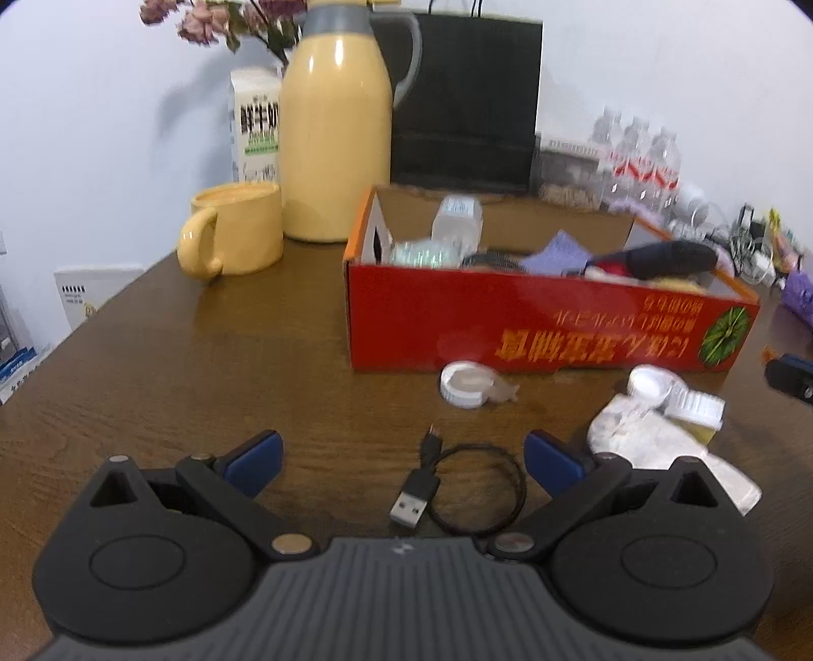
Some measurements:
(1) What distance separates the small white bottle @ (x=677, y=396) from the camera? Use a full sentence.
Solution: Measured from the camera, the small white bottle @ (x=677, y=396) is 17.9 centimetres away.
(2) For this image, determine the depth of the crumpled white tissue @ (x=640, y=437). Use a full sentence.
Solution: The crumpled white tissue @ (x=640, y=437) lies at roughly 15.4 centimetres from the camera.
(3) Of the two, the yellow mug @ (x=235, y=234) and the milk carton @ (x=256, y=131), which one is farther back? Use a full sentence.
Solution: Comparing the yellow mug @ (x=235, y=234) with the milk carton @ (x=256, y=131), the object at greater depth is the milk carton.
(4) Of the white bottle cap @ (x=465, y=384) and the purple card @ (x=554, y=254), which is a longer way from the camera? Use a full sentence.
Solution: Given the white bottle cap @ (x=465, y=384) and the purple card @ (x=554, y=254), the farther one from the lens is the purple card.
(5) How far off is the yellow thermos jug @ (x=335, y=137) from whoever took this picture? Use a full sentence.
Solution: From where the picture was taken, the yellow thermos jug @ (x=335, y=137) is about 36.4 centimetres away.
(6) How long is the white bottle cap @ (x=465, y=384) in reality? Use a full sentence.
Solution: The real-world length of the white bottle cap @ (x=465, y=384) comes to approximately 4.5 centimetres.
